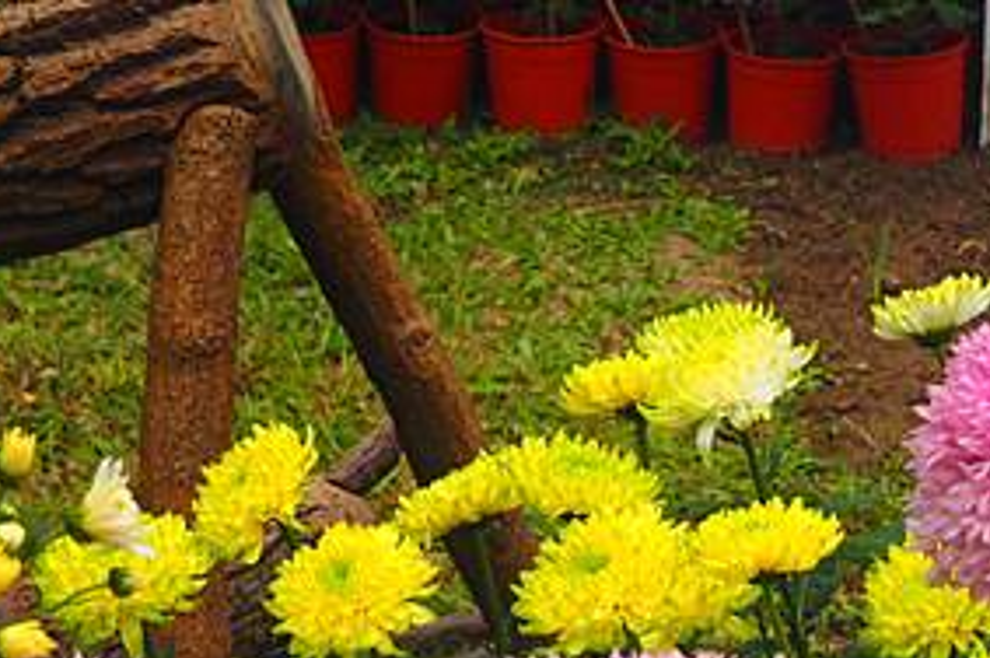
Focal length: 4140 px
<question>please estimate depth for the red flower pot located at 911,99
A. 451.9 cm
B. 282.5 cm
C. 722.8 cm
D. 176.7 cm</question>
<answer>A</answer>
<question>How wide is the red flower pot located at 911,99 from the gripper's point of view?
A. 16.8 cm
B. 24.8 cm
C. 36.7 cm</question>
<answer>A</answer>
